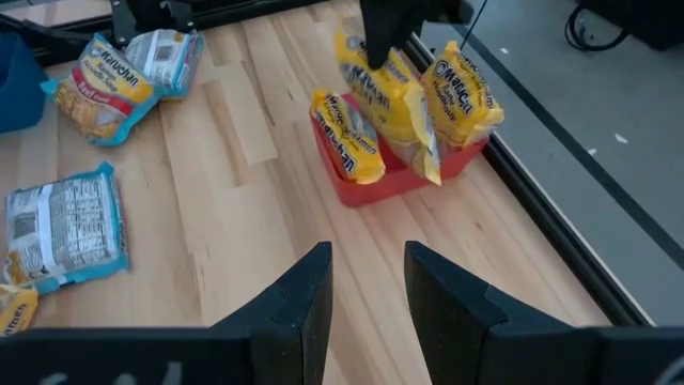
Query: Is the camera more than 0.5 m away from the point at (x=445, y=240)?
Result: No
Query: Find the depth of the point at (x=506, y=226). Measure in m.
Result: About 0.411 m from the camera.
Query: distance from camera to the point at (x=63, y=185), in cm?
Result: Estimated at 39.8 cm.
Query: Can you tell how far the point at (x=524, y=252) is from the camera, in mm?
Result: Roughly 394 mm.
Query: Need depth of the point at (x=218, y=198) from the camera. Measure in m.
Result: Looks like 0.428 m.
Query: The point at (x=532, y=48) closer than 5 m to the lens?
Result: Yes
